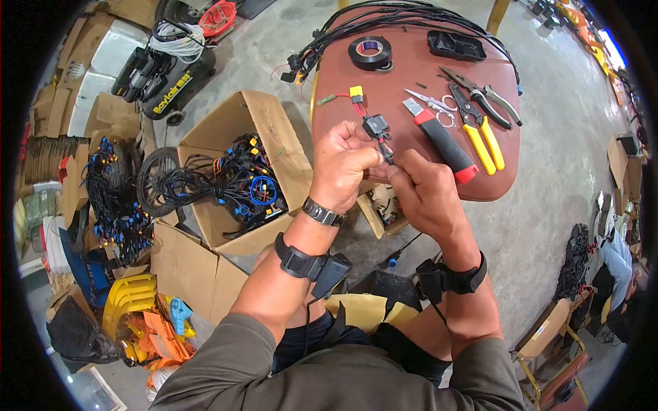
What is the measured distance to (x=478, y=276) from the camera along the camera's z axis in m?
0.223

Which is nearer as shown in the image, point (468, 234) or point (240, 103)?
point (468, 234)

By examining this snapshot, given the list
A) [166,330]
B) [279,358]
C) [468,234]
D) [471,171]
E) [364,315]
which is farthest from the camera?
[166,330]

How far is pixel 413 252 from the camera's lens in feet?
2.520

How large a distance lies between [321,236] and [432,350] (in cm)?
35.1

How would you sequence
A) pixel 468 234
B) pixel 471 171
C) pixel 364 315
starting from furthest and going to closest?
pixel 364 315
pixel 471 171
pixel 468 234

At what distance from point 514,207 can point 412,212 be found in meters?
0.784

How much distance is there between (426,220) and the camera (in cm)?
23.0

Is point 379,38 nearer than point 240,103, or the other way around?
point 379,38

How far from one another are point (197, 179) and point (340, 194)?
56.4 centimetres

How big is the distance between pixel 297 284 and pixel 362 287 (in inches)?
43.87

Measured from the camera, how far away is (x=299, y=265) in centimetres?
26.6

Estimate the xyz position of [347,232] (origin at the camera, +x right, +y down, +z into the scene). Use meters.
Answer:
(0.049, 0.090, 0.796)

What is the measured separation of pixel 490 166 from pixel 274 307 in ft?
1.285

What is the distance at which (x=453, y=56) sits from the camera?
243mm

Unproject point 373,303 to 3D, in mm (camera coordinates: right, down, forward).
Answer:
(109, 261, 536)

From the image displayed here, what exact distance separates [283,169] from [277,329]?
1.248 ft

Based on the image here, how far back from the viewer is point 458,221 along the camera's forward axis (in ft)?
0.741

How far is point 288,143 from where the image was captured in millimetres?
574

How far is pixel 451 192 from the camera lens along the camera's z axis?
0.219 meters

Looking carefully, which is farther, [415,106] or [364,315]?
[364,315]

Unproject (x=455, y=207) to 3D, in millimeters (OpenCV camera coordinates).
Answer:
(144, -2, 221)

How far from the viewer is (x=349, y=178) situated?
239 millimetres
